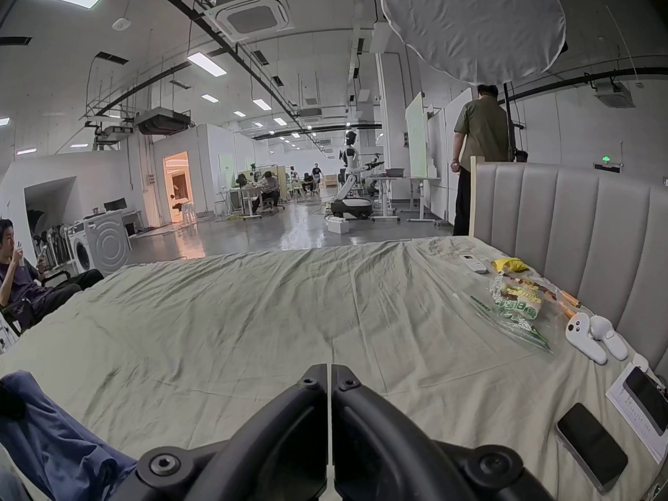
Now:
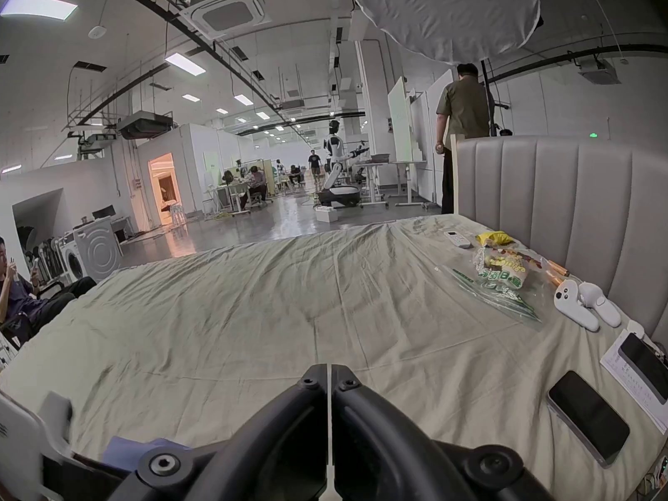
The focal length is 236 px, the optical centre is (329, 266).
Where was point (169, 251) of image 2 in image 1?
[177, 250]
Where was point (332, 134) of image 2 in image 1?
[349, 145]
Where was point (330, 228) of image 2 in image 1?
[342, 241]
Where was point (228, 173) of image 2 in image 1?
[241, 176]
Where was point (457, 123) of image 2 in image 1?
[474, 143]
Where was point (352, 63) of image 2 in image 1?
[372, 75]
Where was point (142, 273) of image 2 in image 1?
[152, 272]
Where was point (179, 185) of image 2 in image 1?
[192, 184]
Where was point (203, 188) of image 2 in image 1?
[215, 189]
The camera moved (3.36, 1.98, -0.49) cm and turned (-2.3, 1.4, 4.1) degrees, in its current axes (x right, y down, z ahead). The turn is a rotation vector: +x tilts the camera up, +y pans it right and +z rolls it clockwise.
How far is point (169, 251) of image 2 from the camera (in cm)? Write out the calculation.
In image 1: (177, 250)
Lens distortion: too large to triangulate
Estimated depth ~ 339.6 cm
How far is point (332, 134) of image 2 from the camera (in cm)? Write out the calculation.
In image 1: (349, 145)
Lens distortion: too large to triangulate
Estimated depth ~ 361.0 cm
